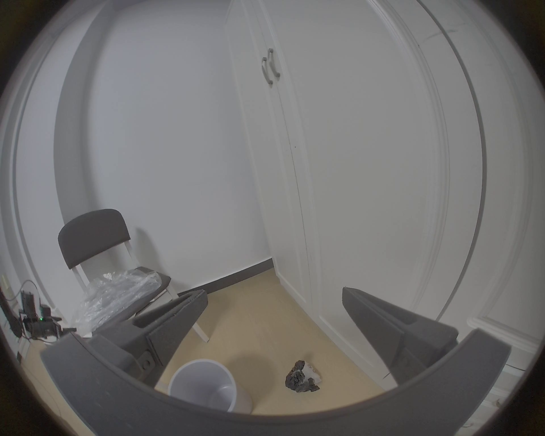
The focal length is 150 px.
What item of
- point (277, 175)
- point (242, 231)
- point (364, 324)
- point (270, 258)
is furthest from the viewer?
point (270, 258)

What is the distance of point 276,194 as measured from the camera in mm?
573

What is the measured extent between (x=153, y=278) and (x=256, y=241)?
0.714 meters

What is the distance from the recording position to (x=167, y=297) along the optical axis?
0.471 metres

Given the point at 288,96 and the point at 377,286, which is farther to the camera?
the point at 288,96

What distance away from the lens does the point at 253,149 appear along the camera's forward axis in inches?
25.43

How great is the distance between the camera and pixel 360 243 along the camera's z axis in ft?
0.900

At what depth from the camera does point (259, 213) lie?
3.375ft

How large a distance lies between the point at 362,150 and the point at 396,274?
0.750 ft

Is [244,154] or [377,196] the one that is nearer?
[377,196]

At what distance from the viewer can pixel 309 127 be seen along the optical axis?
0.300m

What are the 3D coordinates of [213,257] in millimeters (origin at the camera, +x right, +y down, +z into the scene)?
(-407, 268, 951)

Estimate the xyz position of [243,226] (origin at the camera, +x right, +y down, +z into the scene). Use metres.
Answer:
(-0.201, 0.051, 1.000)

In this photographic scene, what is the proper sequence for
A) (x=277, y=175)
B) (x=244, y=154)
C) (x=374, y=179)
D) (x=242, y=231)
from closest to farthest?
(x=374, y=179)
(x=277, y=175)
(x=244, y=154)
(x=242, y=231)

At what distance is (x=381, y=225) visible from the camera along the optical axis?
220 mm

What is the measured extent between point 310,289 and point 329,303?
107 millimetres

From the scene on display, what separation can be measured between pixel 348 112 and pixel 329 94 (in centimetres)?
6.1

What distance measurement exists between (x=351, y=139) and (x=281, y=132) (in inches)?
9.52

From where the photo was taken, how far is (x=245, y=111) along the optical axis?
0.583 metres

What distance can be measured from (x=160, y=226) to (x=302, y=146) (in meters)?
0.910

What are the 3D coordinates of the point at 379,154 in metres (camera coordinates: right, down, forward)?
(0.168, -0.101, 0.186)

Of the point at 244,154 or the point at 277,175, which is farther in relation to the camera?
the point at 244,154

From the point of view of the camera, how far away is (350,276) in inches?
12.79
